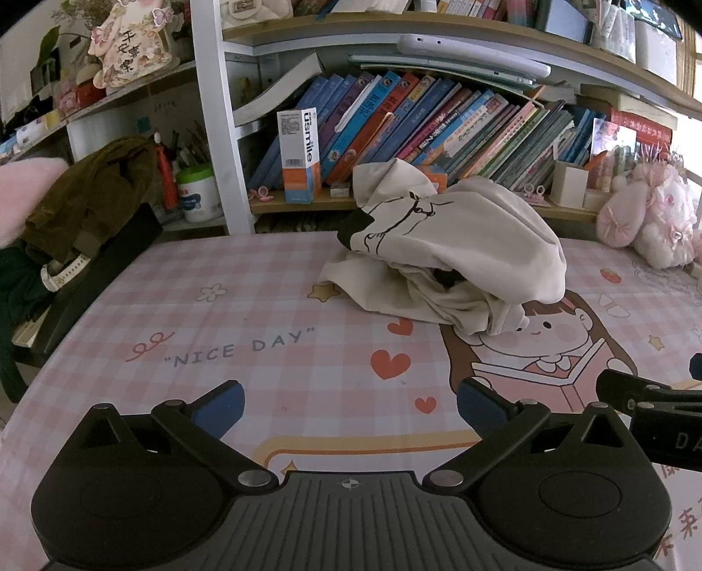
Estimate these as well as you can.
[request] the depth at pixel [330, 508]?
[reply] 5.1 cm
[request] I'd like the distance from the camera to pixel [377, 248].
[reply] 31.7 cm
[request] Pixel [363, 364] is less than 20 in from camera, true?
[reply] yes
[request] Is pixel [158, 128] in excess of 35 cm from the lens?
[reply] yes
